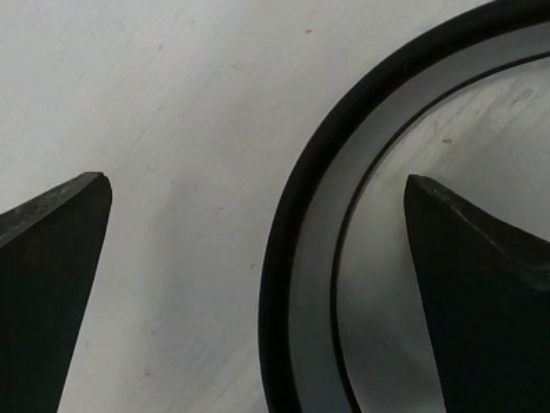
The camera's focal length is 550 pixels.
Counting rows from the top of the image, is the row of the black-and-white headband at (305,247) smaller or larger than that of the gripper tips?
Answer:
Larger.
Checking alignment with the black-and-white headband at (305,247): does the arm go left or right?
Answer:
Right.
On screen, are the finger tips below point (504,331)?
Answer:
No.
